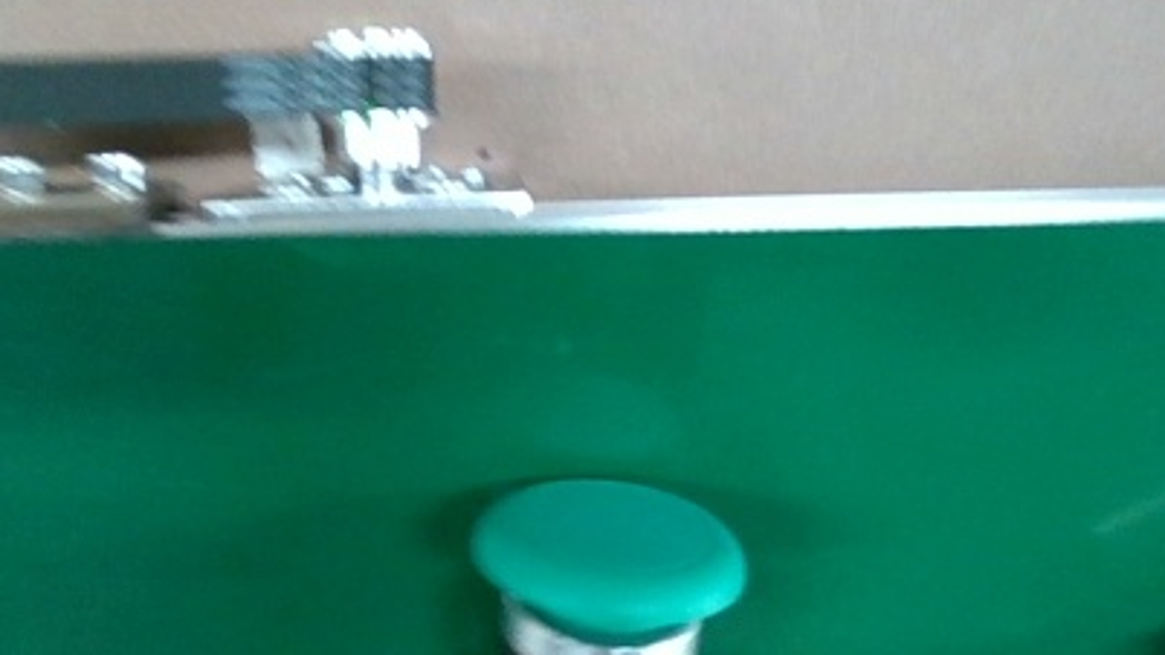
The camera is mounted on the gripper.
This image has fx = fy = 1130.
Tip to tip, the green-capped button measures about 40 mm.
